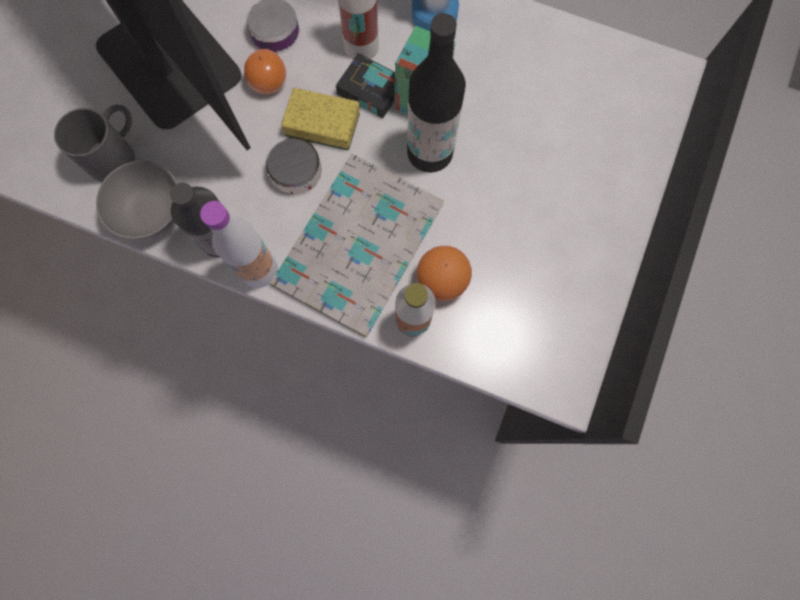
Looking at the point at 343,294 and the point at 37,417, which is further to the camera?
the point at 37,417

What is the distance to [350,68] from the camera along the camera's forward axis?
969 millimetres

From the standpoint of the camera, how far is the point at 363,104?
968 mm

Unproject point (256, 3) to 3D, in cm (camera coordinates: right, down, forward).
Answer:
(-24.1, -49.7, 99.0)

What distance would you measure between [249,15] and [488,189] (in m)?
0.494

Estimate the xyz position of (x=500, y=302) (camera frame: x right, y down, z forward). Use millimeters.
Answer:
(154, 4, 904)

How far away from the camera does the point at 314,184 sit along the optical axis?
93.9cm

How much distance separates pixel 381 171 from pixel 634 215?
40.9 cm

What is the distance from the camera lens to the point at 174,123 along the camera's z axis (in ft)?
3.167

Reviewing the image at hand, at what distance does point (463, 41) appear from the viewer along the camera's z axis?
101.3 cm

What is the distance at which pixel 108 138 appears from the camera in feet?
2.867

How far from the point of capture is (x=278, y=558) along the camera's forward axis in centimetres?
158.2

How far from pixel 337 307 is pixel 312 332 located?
0.859 m

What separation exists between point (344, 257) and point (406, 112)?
0.271 meters

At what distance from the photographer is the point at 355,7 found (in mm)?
879

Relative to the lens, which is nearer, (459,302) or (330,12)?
(459,302)

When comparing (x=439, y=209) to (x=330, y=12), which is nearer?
(x=439, y=209)

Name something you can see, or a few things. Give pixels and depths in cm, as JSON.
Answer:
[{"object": "sponge", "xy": [320, 118], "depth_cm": 93.9}, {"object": "bowl", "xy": [136, 200], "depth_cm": 93.8}]
